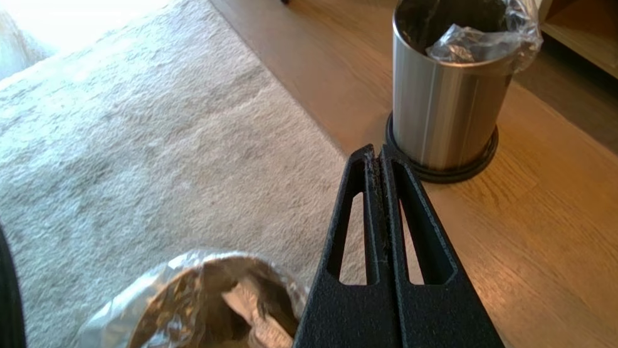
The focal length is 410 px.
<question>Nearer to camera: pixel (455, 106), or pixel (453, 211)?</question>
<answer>pixel (455, 106)</answer>
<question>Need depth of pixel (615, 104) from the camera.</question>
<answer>0.801 meters</answer>
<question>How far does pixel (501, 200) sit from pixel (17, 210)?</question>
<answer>0.985 meters</answer>
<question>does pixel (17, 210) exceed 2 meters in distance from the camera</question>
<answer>no</answer>
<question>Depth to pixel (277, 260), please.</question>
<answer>0.745 meters</answer>
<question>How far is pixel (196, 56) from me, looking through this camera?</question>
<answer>1.077 meters</answer>
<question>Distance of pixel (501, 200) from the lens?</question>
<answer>0.738 meters</answer>
